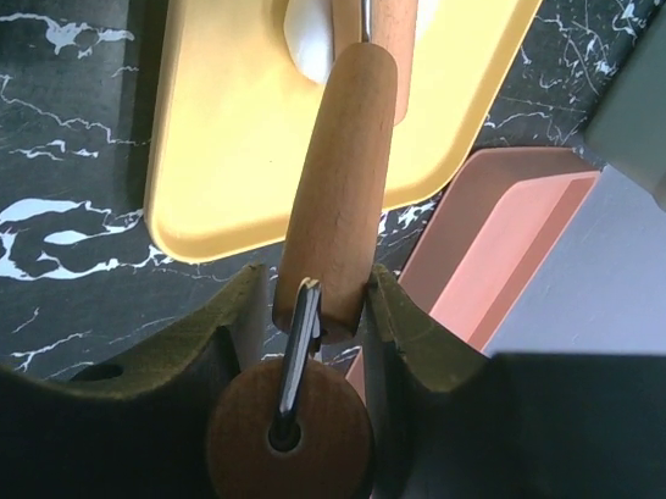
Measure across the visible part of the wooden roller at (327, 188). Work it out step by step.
Real span ≈ 2.2 cm
Opposite edges: (298, 182), (381, 200)
Span in the image = √((381 - 298)² + (200 - 182)²) = 85 px
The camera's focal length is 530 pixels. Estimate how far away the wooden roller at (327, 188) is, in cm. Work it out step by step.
Distance from the camera = focal length × real span / span in the image = 530 × 2.2 / 85 = 13.7 cm
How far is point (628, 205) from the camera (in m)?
0.679
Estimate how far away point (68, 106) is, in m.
0.170
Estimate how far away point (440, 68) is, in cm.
29.2
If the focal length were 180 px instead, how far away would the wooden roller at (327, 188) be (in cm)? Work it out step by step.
Distance from the camera = focal length × real span / span in the image = 180 × 2.2 / 85 = 4.7 cm
